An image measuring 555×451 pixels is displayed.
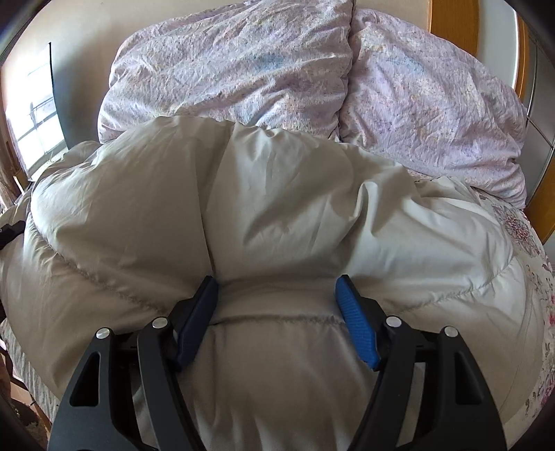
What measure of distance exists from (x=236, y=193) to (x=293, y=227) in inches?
1.42

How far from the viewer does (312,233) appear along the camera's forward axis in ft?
0.36

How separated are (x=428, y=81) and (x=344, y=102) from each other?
6.93 inches

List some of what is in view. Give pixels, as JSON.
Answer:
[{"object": "jacket", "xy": [277, 194]}]

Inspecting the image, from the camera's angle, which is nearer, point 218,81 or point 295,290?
point 295,290

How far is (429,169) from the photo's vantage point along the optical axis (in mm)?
315

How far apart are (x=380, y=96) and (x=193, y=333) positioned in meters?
0.42

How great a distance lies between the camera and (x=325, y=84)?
30.5 centimetres

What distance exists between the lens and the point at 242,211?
0.364 feet

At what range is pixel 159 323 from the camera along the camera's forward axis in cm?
7.0

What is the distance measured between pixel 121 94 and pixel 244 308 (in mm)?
567

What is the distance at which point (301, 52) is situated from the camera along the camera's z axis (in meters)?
0.28

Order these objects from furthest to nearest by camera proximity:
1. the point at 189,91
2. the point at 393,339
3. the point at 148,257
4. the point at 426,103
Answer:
the point at 189,91, the point at 426,103, the point at 148,257, the point at 393,339

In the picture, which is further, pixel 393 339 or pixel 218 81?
pixel 218 81

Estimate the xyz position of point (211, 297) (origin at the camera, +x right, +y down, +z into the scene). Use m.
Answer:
(-0.033, 0.036, 0.100)

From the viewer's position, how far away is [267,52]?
0.29 meters

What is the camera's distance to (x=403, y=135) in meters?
0.31

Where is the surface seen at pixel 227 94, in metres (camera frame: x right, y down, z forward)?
(-0.088, -0.232, 0.319)
